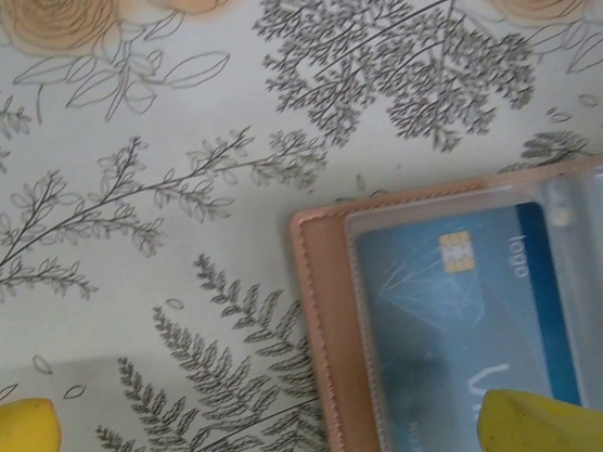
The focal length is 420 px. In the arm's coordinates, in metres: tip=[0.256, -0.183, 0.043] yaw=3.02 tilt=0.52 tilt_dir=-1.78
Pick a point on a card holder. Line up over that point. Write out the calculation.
Card holder: at (449, 292)
Spot straight below the gripper: (261, 384)
Error right in the picture: about 0.052 m
Error up in the picture: about 0.027 m
Picture right, in the arm's axes = (cos(yaw), sin(yaw)) = (cos(3.02), sin(3.02)) = (-0.993, 0.121)
Picture up, in the arm's axes = (-sin(yaw), cos(yaw)) = (-0.121, -0.993)
Move = error right * picture right + error up * picture up = 0.052 * (-0.993, 0.121) + 0.027 * (-0.121, -0.993) = (-0.055, -0.021) m
New position = tip + move = (0.256, -0.183) + (-0.055, -0.021) = (0.201, -0.204) m
Distance to move = sqrt((-0.055)^2 + (-0.021)^2) = 0.059 m
Already lined up (within 0.02 m)? 0.059 >= 0.02, so no
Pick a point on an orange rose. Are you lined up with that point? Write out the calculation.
Orange rose: at (59, 26)
Spot straight below the gripper: (261, 384)
Error right in the picture: about -0.059 m
Error up in the picture: about 0.108 m
Picture right, in the arm's axes = (cos(yaw), sin(yaw)) = (cos(3.02), sin(3.02)) = (-0.993, 0.121)
Picture up, in the arm's axes = (-sin(yaw), cos(yaw)) = (-0.121, -0.993)
Move = error right * picture right + error up * picture up = -0.059 * (-0.993, 0.121) + 0.108 * (-0.121, -0.993) = (0.046, -0.114) m
New position = tip + move = (0.256, -0.183) + (0.046, -0.114) = (0.302, -0.297) m
Distance to move = sqrt(0.046^2 + (-0.114)^2) = 0.123 m
Lined up (within 0.02 m)? 0.123 >= 0.02, so no
